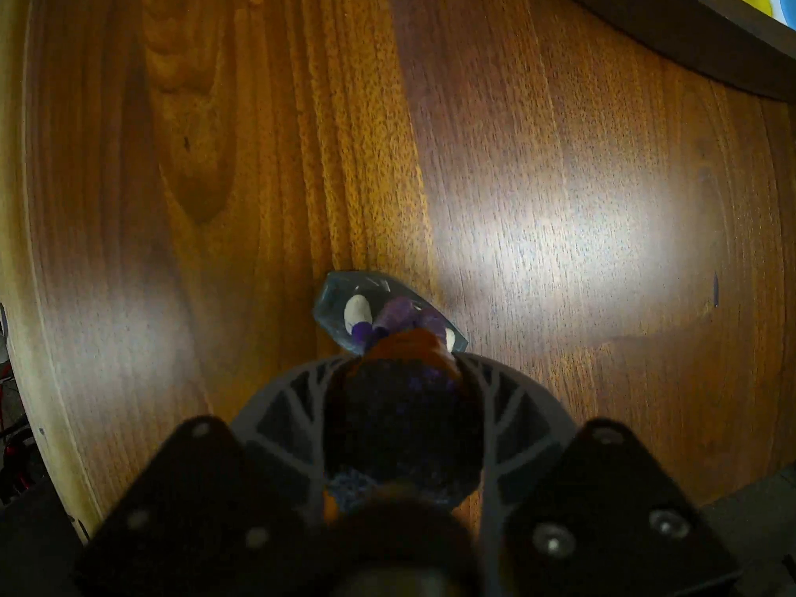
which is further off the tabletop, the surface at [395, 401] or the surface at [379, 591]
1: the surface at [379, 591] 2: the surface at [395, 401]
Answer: 1
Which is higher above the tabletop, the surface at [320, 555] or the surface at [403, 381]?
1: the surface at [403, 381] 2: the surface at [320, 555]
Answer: 2
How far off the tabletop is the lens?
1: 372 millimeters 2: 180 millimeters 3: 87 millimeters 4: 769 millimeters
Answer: 2
